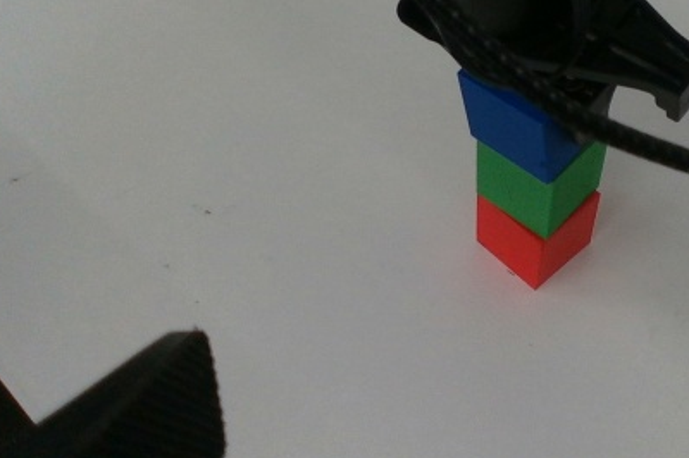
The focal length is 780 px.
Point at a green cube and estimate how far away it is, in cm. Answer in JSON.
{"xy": [541, 204], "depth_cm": 39.1}
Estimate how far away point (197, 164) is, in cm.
49.7
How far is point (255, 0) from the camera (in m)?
0.592
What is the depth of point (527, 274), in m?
0.442
